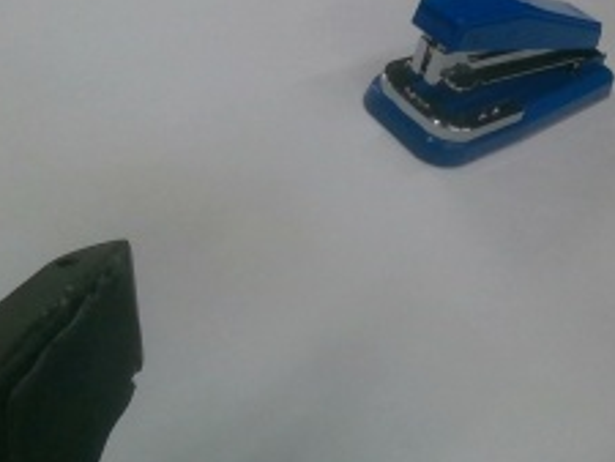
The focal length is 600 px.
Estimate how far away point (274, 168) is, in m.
0.229
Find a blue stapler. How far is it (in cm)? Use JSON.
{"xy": [501, 72], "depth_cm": 25.5}
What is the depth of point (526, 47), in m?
0.251
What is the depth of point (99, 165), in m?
0.215
